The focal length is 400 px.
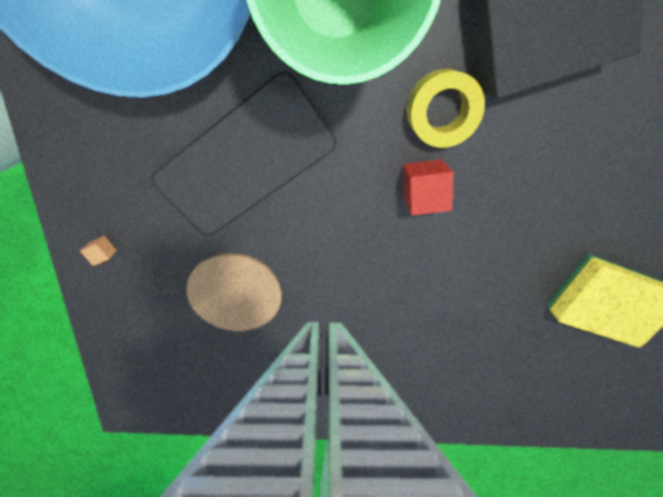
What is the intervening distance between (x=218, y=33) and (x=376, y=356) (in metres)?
0.339

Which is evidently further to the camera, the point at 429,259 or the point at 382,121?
the point at 429,259

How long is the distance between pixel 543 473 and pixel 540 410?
74.93 inches

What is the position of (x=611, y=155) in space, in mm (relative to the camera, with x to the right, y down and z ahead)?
(234, -77, 330)

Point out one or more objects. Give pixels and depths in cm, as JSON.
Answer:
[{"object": "sponge", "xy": [610, 302], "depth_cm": 37.5}, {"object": "box", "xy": [549, 39], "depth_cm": 25.3}, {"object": "cube", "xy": [427, 187], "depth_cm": 30.6}, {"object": "coaster", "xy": [233, 291], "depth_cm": 38.4}]

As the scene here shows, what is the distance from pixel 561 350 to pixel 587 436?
176mm

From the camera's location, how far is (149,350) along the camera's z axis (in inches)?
16.69

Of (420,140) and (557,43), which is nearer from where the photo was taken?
(557,43)

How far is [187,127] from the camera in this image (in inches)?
12.19

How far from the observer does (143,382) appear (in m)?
0.448

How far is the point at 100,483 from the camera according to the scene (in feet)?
6.251

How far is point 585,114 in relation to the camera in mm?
313

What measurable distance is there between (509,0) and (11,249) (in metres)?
1.528

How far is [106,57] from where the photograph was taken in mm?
261

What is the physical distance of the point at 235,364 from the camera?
43.8 cm

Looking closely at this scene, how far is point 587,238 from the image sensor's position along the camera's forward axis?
0.370 m

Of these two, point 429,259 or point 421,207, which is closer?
point 421,207

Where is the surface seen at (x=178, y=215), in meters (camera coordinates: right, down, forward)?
(-0.134, -0.029, 0.347)
